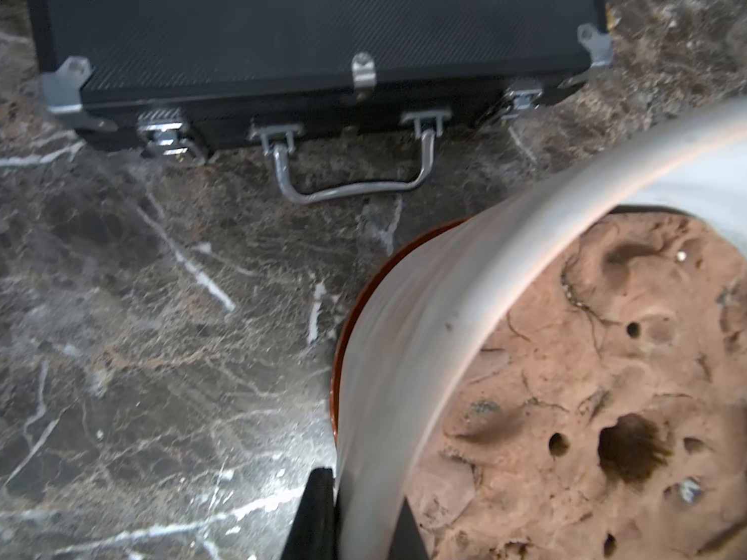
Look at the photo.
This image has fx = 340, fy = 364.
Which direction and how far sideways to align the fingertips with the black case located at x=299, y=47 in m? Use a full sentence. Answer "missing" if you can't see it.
With respect to the gripper tips, the lateral displacement of the black case located at x=299, y=47 is 0.028 metres left.
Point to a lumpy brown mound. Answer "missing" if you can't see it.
x=612, y=418
